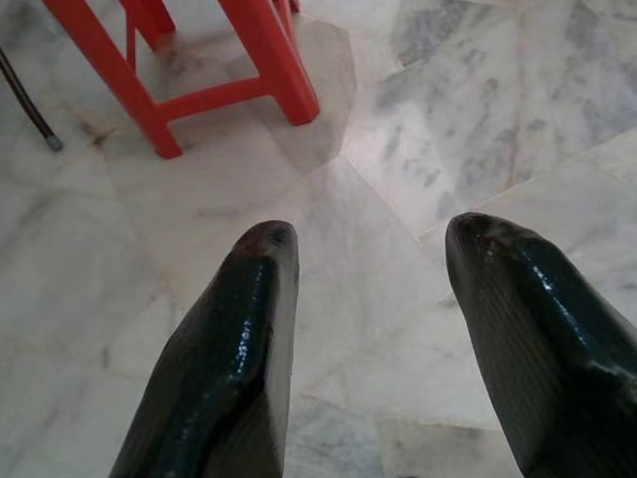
From the camera, how far is the spot at pixel column 411, row 21 (mm)? Roughly is fine.
914

How far from the camera would you say the spot at pixel column 335, row 390 is (mm)? Roughly is fine.
712

What's the difference between how far the spot at pixel column 462, row 288 is and how far the spot at pixel column 542, row 270 is from the camera (mm)? Roughly is fine.
24

How far is the spot at pixel column 586, row 248 from the spot at pixel column 542, row 270 (mm)? Roughly is fine.
760

